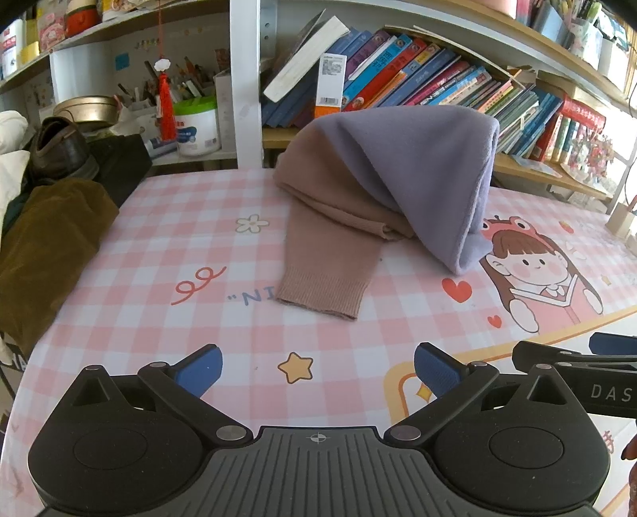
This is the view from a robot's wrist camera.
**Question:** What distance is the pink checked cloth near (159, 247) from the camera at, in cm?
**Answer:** 29.4 cm

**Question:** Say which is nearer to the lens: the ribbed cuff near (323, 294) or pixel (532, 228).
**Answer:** the ribbed cuff near (323, 294)

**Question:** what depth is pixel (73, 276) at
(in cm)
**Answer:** 23.5 cm

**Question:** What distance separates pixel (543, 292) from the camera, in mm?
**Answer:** 278 mm

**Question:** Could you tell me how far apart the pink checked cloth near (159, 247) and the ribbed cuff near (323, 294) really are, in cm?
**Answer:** 18.9 cm

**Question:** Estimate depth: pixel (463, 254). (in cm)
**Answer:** 29.3 cm

